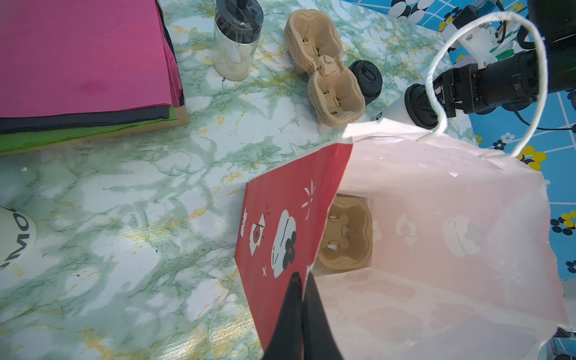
Between point (x=491, y=98) and point (x=313, y=289), which is at greater depth?

point (x=491, y=98)

For my depth test, please say which of point (x=307, y=202) and point (x=344, y=347) is the farther object.

point (x=344, y=347)

Find the distance between point (x=462, y=226) and the camera. [centimeters] Round it.

23 cm

I need to know which is nearer the camera, point (x=248, y=334) or point (x=458, y=118).

point (x=248, y=334)

how far apart point (x=462, y=226) and point (x=313, y=289)
[centimeters] Round it.

24 cm

